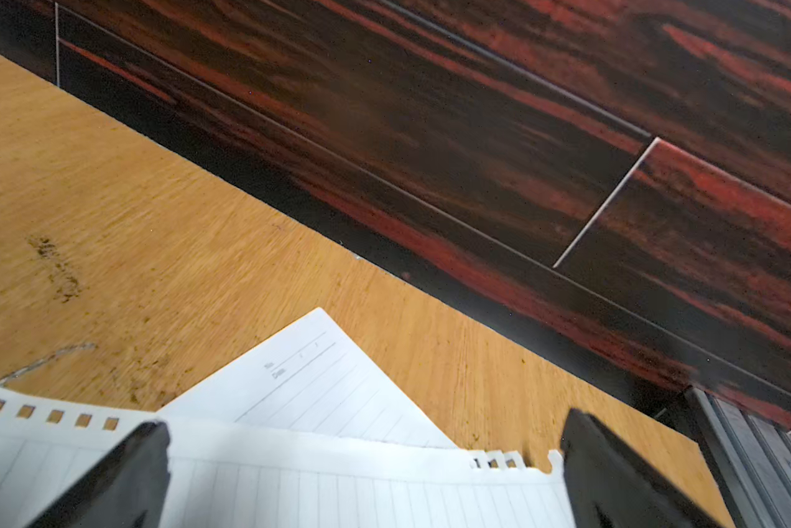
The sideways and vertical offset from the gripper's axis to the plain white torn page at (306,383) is 2.5 cm left and 7.6 cm down.
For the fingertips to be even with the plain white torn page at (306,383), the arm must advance 8.3 cm.
